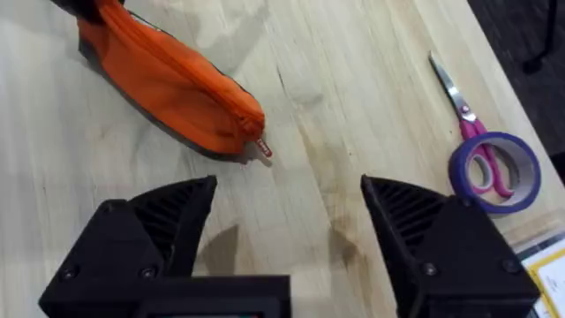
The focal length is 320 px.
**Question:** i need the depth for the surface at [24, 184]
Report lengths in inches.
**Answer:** Its depth is about 12.9 inches.

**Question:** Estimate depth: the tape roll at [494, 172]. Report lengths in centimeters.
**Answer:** It's roughly 39.9 centimeters from the lens.

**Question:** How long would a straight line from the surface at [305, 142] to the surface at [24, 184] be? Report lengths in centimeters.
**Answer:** Just about 29.9 centimeters.

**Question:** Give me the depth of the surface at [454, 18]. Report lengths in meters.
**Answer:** 0.473 meters.

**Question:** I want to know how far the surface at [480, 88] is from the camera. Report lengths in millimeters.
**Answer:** Depth: 444 millimeters.

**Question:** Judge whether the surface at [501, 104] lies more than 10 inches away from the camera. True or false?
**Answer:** true

